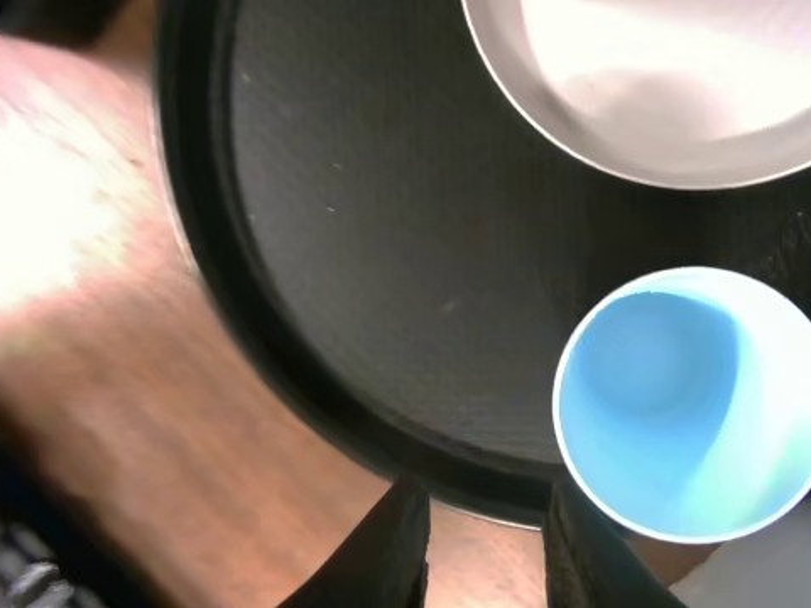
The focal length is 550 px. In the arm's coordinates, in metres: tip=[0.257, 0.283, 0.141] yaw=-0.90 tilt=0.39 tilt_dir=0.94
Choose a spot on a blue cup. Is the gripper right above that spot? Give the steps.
Blue cup: pixel (696, 396)
Where the gripper would land: (520, 365)
Gap right in the picture ≈ 0.072 m
Gap up in the picture ≈ -0.009 m
Picture right, in the arm's axes = (cos(yaw), sin(yaw)) = (cos(-0.90), sin(-0.90)) = (0.622, -0.783)
Picture up, in the arm's axes = (-sin(yaw), cos(yaw)) = (0.783, 0.622)
Move = gap right × picture right + gap up × picture up = 0.072 × (0.622, -0.783) + (-0.009) × (0.783, 0.622) = (0.038, -0.062) m
Goal = tip + move = (0.257, 0.283) + (0.038, -0.062) = (0.295, 0.221) m
Distance to move = √(0.038² + (-0.062)²) = 0.073 m
Lined up (within 0.02 m)? 0.073 ≥ 0.02, so no
